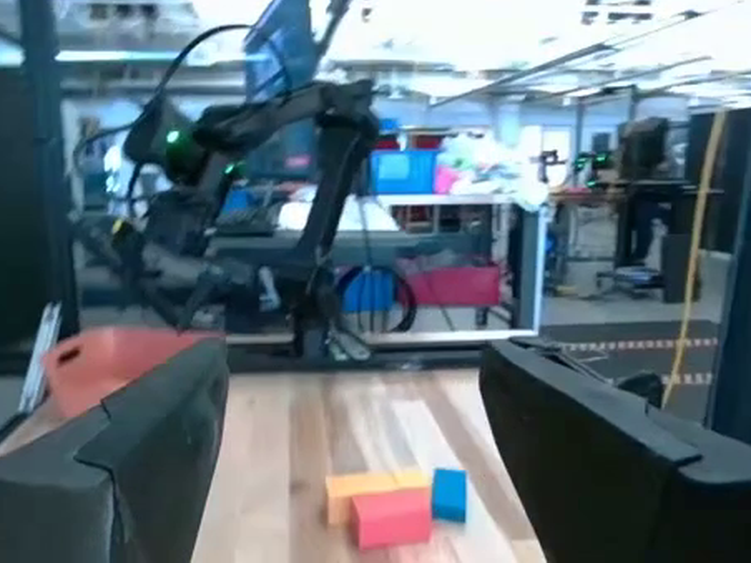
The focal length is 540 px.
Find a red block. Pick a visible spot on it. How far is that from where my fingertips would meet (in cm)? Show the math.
Where the fingertips would meet: pixel (359, 361), depth ~ 10.9 cm
Red block: pixel (392, 514), depth ~ 43.2 cm
Forward = object depth - fingertip depth = 43.2 - 10.9 = 32.3 cm
Right of the fingertips ~ 5.8 cm
Down from the fingertips ~ 17.8 cm
Total distance = sqrt(forward**2 + right**2 + down**2) = sqrt(32.3**2 + 5.8**2 + 17.8**2) = 37.3 cm
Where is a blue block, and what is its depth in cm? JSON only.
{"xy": [449, 480], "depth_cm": 49.7}
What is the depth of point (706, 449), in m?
0.06
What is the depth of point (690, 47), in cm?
470.4
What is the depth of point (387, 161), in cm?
295.8
